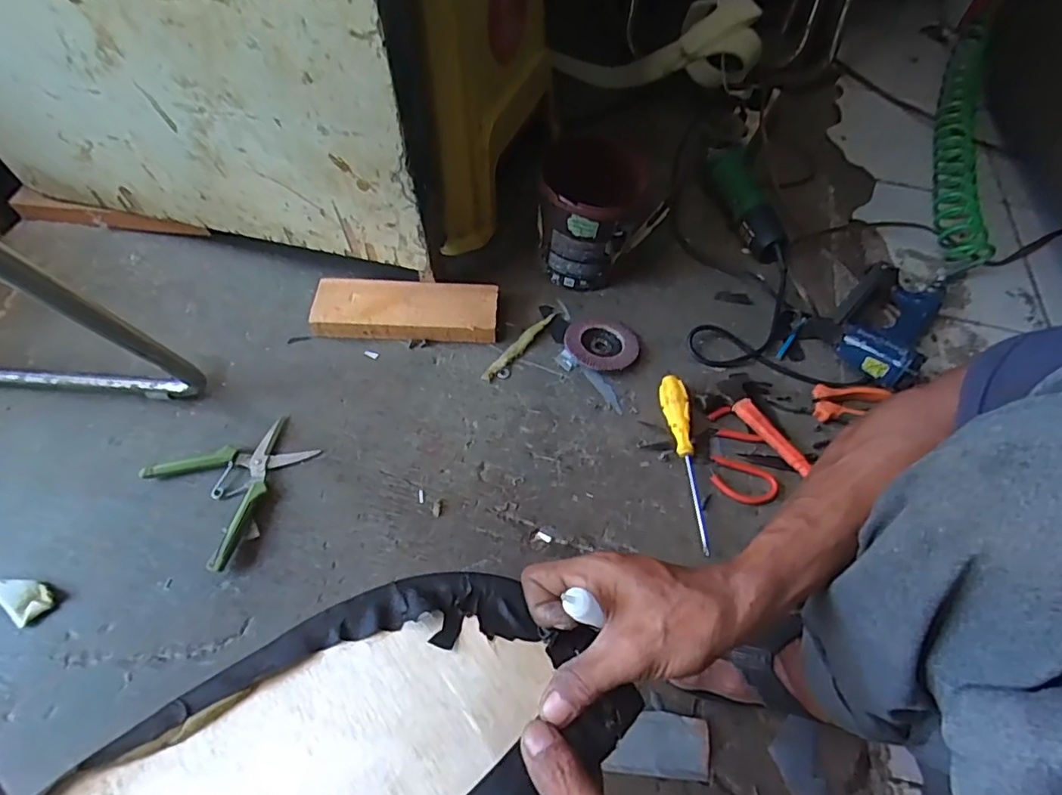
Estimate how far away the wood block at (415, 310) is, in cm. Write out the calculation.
Edges: (311, 306), (497, 315)
Actual span across the line of sight ≈ 24.8 cm
Span in the image = √((497 - 311)² + (315 - 306)²) = 186 px
Focal length ≈ 560 px
Depth = focal length × actual span / span in the image = 560 × 24.8 / 186 = 74.7 cm
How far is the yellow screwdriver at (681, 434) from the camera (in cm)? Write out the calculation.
Edges: (660, 381), (709, 553)
Actual span across the line of sight ≈ 21.0 cm
Span in the image = √((709 - 660)² + (553 - 381)²) = 179 px
Depth = focal length × actual span / span in the image = 560 × 21.0 / 179 = 65.7 cm
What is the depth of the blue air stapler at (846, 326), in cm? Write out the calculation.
Edges: (801, 316), (922, 364)
Actual span across the line of sight ≈ 17.9 cm
Span in the image = √((922 - 801)² + (364 - 316)²) = 130 px
Depth = focal length × actual span / span in the image = 560 × 17.9 / 130 = 77.1 cm
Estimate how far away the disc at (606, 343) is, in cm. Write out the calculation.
Edges: (564, 345), (640, 345)
Actual span across the line of sight ≈ 10.2 cm
Span in the image = 640 - 564 = 76 px
Depth = focal length × actual span / span in the image = 560 × 10.2 / 76 = 75.2 cm
